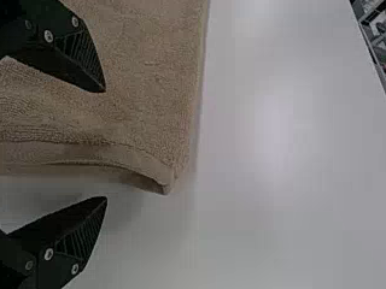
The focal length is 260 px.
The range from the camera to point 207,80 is 30.0 cm.
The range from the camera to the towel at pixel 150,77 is 24.7 cm.
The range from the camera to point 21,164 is 18.6 cm.
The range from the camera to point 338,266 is 24.8 cm.
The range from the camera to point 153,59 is 26.0 cm.
